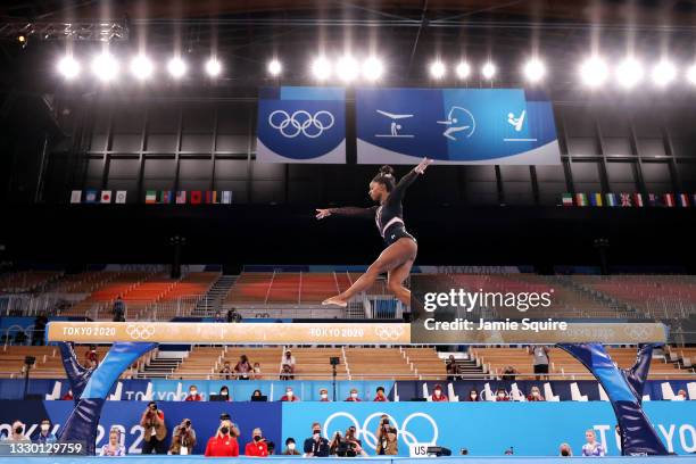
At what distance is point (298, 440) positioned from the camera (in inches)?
385

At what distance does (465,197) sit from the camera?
20109 millimetres

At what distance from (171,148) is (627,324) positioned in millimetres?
17186

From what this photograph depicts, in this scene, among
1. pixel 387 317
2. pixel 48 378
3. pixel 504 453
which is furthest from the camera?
pixel 387 317

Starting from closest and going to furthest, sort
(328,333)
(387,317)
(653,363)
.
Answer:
1. (328,333)
2. (653,363)
3. (387,317)

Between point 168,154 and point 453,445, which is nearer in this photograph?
point 453,445

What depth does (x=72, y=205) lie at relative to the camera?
18.4m

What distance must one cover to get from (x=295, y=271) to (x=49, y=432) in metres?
12.5

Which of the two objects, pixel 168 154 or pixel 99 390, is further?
pixel 168 154

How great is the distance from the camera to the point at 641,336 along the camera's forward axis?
24.2ft

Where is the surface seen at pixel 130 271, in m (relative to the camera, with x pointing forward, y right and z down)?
(20.77, -8.34, 1.50)

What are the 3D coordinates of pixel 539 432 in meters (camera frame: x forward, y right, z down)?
(9.66, 3.42, 3.58)

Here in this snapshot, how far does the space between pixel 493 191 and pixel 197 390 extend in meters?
13.4

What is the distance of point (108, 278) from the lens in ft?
65.0

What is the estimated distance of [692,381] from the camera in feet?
37.8

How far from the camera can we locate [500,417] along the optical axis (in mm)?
9727

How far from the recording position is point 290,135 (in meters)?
13.0

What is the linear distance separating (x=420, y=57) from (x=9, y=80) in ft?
43.2

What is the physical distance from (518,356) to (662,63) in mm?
9063

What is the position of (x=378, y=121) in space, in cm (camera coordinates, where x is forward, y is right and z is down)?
(1285, 71, -263)

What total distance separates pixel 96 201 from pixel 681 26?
1903cm

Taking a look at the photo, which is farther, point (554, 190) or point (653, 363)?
point (554, 190)

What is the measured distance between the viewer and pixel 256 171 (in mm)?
20047
